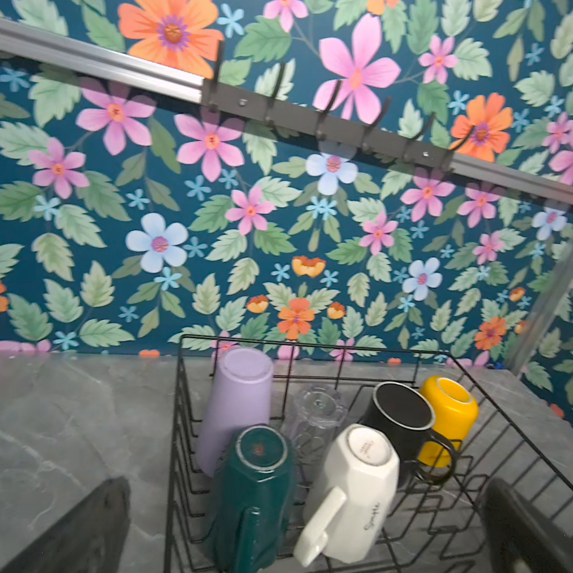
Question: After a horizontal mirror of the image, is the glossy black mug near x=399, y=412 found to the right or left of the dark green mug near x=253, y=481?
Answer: left

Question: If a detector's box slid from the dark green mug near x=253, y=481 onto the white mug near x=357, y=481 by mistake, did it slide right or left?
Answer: right

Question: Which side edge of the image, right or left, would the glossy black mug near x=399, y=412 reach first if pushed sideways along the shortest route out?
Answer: right

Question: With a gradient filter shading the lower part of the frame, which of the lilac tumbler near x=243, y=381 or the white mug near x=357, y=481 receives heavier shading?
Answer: the white mug

